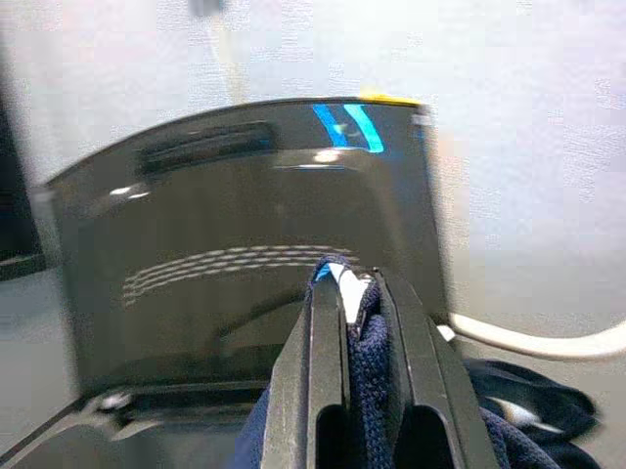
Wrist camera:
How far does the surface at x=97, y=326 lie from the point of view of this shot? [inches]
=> 18 in
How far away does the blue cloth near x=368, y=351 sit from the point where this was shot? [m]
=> 0.08 m
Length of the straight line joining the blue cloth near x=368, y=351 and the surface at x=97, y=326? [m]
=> 0.46 m
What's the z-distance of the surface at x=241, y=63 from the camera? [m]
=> 0.55 m
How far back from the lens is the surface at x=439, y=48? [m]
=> 0.48 m
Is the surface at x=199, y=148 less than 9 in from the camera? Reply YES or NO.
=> NO
